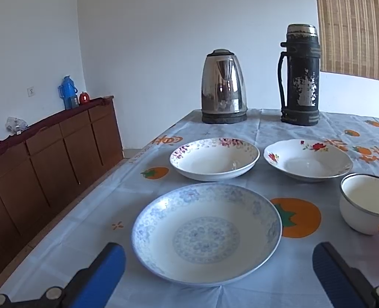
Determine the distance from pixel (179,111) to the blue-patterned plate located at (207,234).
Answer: 2.078 m.
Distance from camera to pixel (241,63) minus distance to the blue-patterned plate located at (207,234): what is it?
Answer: 1.591 m.
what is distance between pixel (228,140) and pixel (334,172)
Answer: 0.241 m.
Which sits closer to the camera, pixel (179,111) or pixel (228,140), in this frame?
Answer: Pixel (228,140).
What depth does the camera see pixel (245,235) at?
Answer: 0.261 m.
